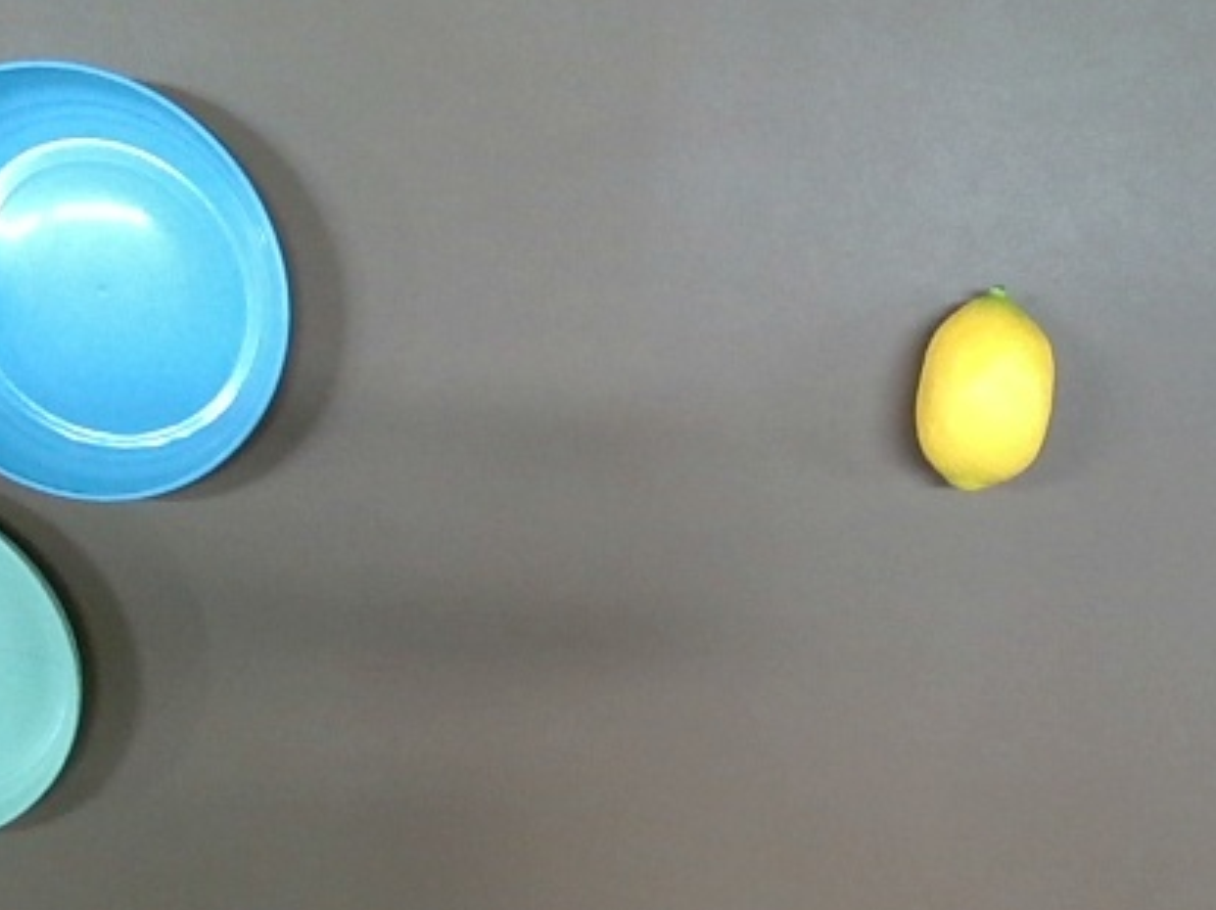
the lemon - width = 58 mm
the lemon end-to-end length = 86 mm
